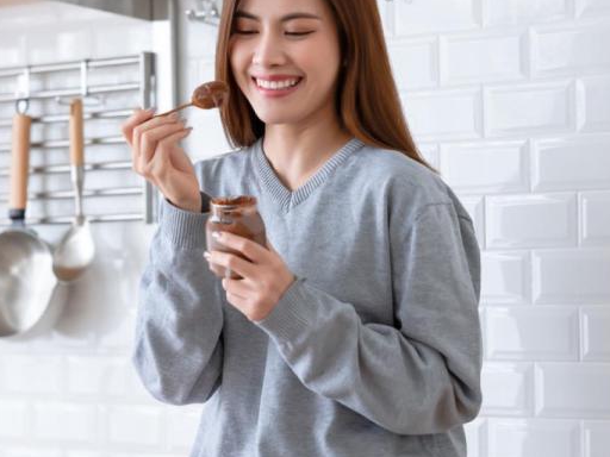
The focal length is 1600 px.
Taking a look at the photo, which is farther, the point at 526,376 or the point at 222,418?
the point at 526,376

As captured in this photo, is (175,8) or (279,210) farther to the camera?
(175,8)

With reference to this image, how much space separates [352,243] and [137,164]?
0.84 ft

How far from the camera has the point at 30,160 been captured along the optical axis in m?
2.74

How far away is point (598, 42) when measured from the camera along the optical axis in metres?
2.17

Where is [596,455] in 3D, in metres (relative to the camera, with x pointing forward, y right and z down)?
(2.17, 0.40, 0.31)

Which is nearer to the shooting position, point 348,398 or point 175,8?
point 348,398

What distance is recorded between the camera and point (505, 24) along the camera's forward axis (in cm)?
226

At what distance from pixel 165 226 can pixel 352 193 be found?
8.6 inches

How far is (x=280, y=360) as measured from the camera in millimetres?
1795

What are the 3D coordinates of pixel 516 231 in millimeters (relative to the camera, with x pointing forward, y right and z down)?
(2234, 296, 4)

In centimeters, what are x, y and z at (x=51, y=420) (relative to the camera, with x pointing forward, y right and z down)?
(271, -43, 33)

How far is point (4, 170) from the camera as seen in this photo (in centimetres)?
277

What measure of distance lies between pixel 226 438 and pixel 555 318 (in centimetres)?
58

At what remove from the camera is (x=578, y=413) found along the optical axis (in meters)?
2.18

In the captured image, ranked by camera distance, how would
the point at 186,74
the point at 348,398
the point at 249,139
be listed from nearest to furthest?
the point at 348,398 < the point at 249,139 < the point at 186,74

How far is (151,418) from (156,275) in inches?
32.4

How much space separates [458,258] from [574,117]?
1.65ft

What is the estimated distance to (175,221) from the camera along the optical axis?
177 centimetres

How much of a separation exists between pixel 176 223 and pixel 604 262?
0.67m

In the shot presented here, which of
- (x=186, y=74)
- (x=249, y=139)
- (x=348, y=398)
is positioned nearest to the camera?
(x=348, y=398)

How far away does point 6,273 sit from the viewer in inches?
106

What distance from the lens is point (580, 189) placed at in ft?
7.15
